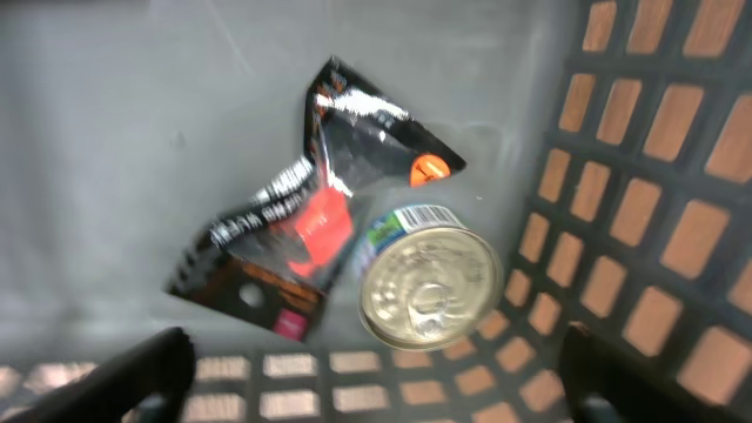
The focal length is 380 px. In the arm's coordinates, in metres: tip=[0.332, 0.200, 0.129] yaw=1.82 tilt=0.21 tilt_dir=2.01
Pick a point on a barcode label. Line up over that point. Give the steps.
Barcode label: at (418, 216)
Where the gripper would land: (330, 192)
Gap right in the image ≈ 0.042 m
Gap up in the image ≈ -0.010 m
Image right, in the arm's axes = (cos(yaw), sin(yaw)) = (cos(1.82), sin(1.82)) = (-0.247, 0.969)
Image up, in the arm's axes = (-sin(yaw), cos(yaw)) = (-0.969, -0.247)
Move = gap right · image right + gap up · image up = 0.042 · (-0.247, 0.969) + (-0.010) · (-0.969, -0.247) = (-0.001, 0.043) m
Goal = tip + move = (0.332, 0.200) + (-0.001, 0.043) = (0.331, 0.243) m
Distance to move = √((-0.001)² + 0.043²) = 0.043 m
Lined up already (within 0.02 m)? 0.043 ≥ 0.02, so no
